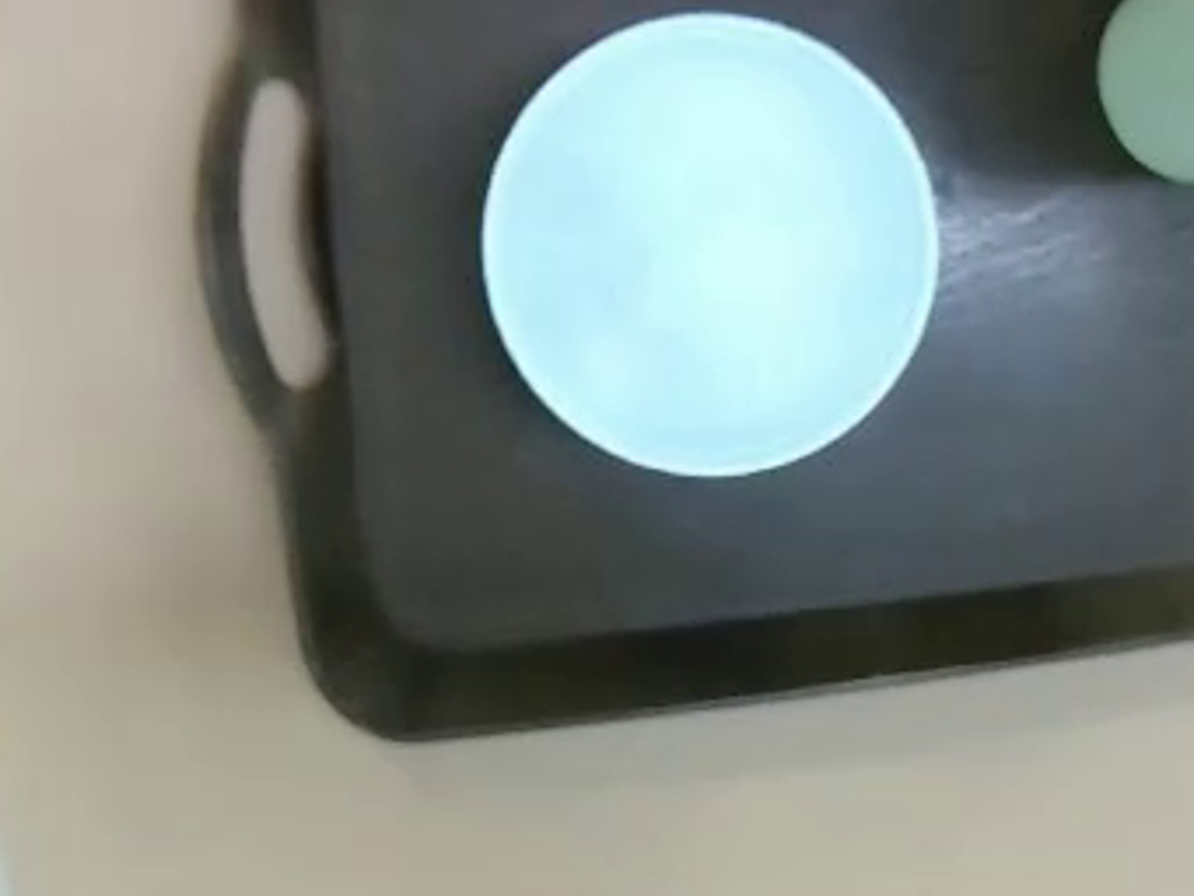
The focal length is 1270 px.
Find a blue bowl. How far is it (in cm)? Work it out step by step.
Position in the image: (709, 201)
Edge pixels: (710, 15), (710, 474)
Span in pixels = 474 − 15 = 459 px
Actual span ≈ 13.2 cm
Depth = focal length × actual span / span in pixels = 1270 × 13.2 / 459 = 36.5 cm
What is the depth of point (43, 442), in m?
0.319
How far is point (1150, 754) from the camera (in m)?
0.478
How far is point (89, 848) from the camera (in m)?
0.350
